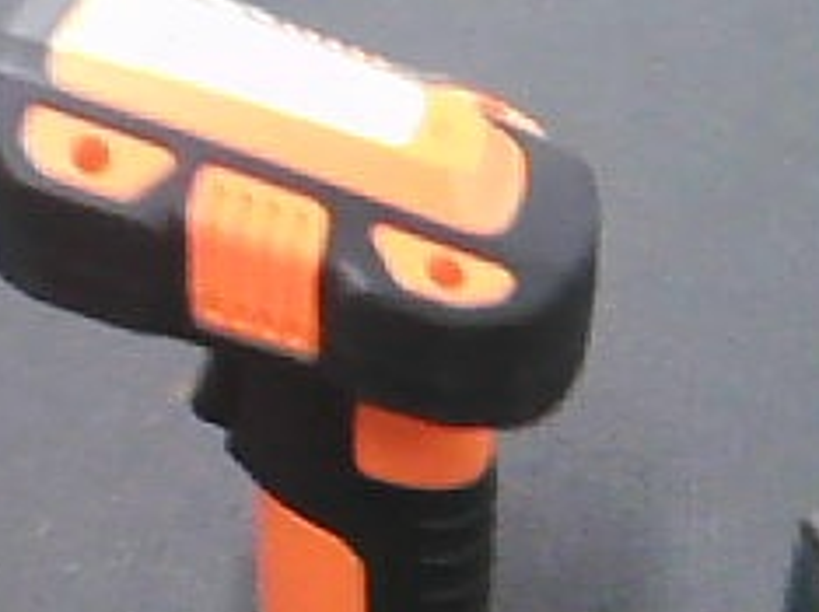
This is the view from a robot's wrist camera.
Measured from the camera, the small white label @ [138, 19] is 0.286 metres away.
Lengthwise, the small white label @ [138, 19] comes in at around 0.059 metres.
